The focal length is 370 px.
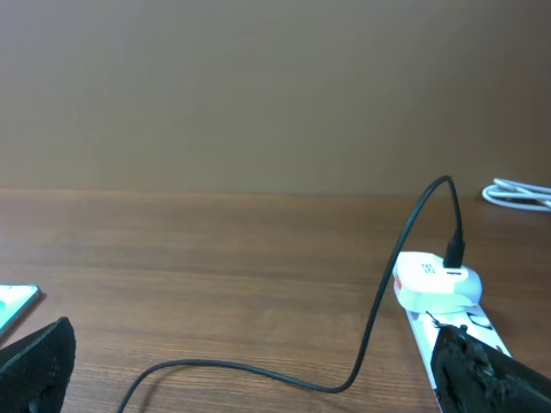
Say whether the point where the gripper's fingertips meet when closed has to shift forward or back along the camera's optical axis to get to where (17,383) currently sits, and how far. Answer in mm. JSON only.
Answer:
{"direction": "back", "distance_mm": 25}

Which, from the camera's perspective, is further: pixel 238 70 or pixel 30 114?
pixel 30 114

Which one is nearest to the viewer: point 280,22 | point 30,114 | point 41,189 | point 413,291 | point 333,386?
point 333,386

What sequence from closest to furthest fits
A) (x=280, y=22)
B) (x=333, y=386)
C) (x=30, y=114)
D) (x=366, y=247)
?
(x=333, y=386), (x=366, y=247), (x=280, y=22), (x=30, y=114)

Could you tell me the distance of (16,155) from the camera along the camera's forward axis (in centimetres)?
63.7

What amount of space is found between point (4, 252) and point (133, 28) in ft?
1.202

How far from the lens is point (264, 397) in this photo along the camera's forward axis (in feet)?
0.956

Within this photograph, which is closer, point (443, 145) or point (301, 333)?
point (301, 333)

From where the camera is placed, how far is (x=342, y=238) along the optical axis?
516 millimetres

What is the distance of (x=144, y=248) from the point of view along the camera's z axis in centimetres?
48.4

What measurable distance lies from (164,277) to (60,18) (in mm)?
427

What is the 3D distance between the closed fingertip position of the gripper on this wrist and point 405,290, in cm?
28.1

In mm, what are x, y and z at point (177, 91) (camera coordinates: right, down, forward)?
(-156, -183, 581)

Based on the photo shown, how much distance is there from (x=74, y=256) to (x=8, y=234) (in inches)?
5.28

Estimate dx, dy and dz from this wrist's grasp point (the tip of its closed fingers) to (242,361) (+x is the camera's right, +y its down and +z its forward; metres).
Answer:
(-0.023, 0.100, 0.227)

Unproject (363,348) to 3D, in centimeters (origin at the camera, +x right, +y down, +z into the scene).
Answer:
(7.3, 11.9, 31.7)

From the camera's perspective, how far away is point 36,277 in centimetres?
42.3

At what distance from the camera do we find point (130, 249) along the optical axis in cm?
48.0

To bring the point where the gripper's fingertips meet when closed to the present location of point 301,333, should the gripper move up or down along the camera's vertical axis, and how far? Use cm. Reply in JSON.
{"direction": "down", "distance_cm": 8.5}

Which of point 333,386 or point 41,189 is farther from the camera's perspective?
point 41,189

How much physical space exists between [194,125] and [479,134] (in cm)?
45.4

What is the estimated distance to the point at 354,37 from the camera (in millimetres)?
542

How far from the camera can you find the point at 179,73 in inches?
22.42

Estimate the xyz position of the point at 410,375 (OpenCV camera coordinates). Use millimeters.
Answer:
(111, 140, 314)

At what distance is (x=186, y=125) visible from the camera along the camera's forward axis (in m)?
0.606

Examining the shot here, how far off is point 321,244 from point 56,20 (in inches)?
20.24

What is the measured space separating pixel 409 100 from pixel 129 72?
436 millimetres
